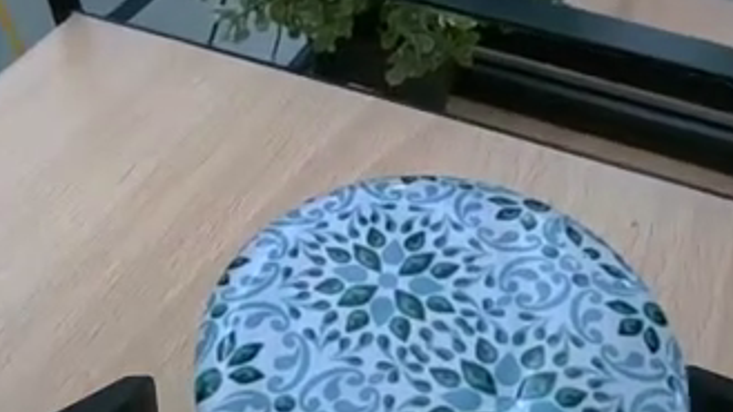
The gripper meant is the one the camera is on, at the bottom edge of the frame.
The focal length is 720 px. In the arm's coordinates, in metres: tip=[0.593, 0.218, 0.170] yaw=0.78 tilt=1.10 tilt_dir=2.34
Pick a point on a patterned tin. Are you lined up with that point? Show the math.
Patterned tin: pixel (446, 408)
Spot straight below the gripper: (404, 396)
Gap right in the image ≈ 0.002 m
Gap up in the image ≈ -0.018 m
Image right, in the arm's axes = (cos(yaw), sin(yaw)) = (cos(0.78), sin(0.78)) = (0.711, 0.703)
Image up, in the arm's axes = (-sin(yaw), cos(yaw)) = (-0.703, 0.711)
Move = gap right · image right + gap up · image up = 0.002 · (0.711, 0.703) + (-0.018) · (-0.703, 0.711) = (0.014, -0.011) m
Goal = tip + move = (0.593, 0.218) + (0.014, -0.011) = (0.607, 0.207) m
Length of the move = √(0.014² + (-0.011)²) = 0.018 m
Lined up (within 0.02 m)? 0.018 < 0.02, so yes
